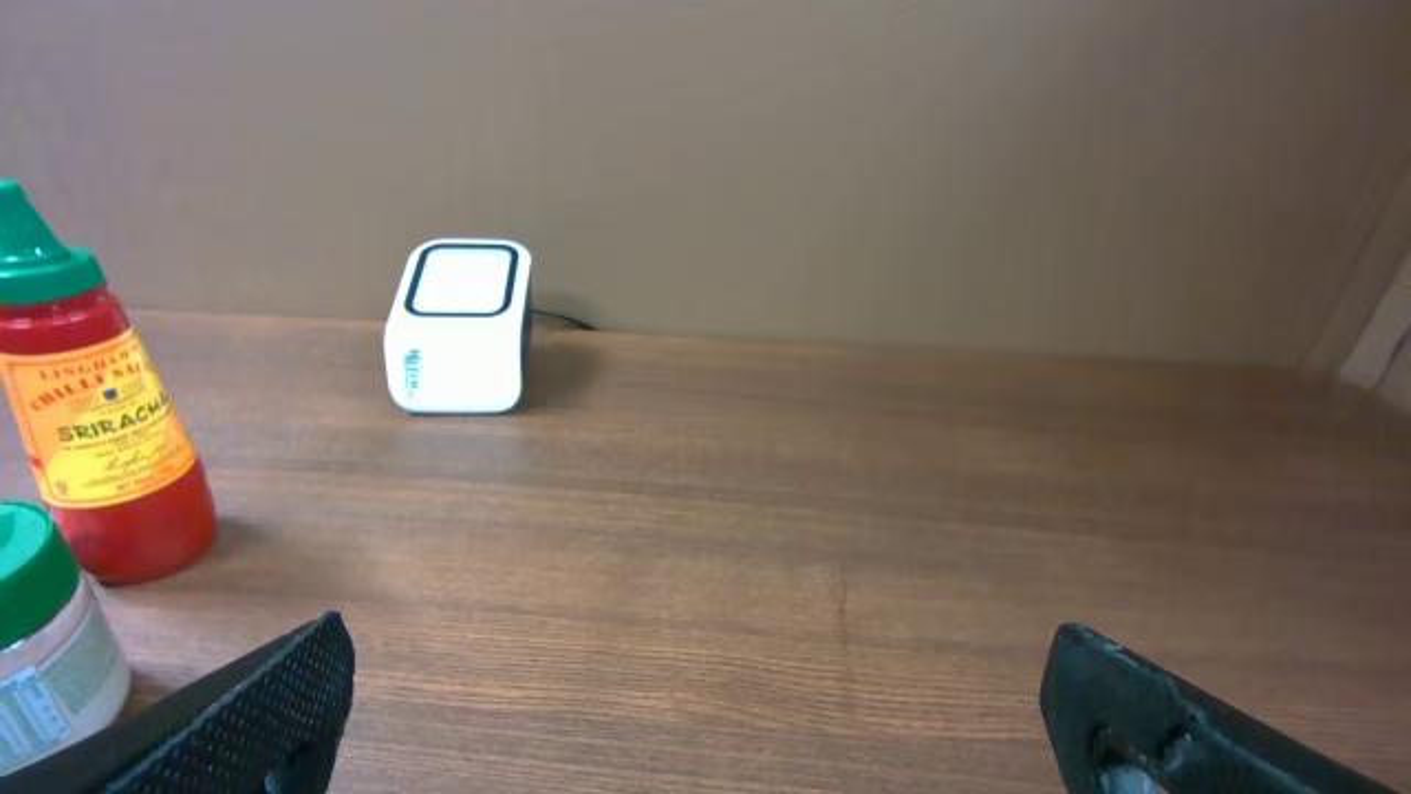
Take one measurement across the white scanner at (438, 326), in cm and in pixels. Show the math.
True size ≈ 9.3 cm
Edge pixels: (386, 326), (528, 326)
Size in the image = 528 − 386 = 142 px
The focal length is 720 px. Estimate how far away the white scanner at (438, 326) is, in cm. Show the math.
Depth = focal length × true size / size in the image = 720 × 9.3 / 142 = 47.2 cm
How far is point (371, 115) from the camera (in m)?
0.557
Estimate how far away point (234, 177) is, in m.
0.583
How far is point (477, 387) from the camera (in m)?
0.485
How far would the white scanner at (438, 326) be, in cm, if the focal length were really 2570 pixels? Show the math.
Depth = focal length × true size / size in the image = 2570 × 9.3 / 142 = 168.3 cm
